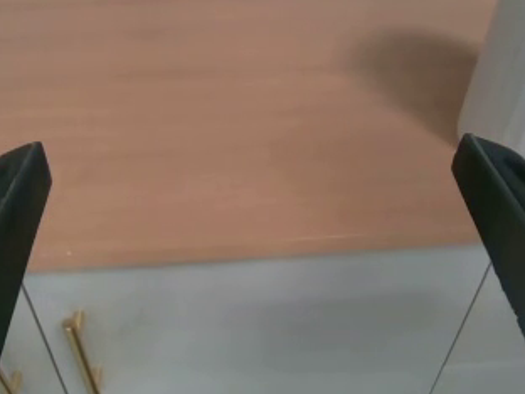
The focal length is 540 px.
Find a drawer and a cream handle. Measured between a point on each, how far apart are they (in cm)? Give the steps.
Drawer: at (270, 359), depth ≈ 53.2 cm
Cream handle: at (74, 324), depth ≈ 44.2 cm
Difference in the image plane ≈ 17.9 cm
Depth difference = 53.2 − 44.2 = 9.0 cm
Straight-line distance = √(difference in the image plane² + depth difference²) = √(17.9² + 9.0²) = 20.0 cm
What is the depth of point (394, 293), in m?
0.470
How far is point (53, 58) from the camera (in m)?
0.606
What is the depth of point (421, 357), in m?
0.563
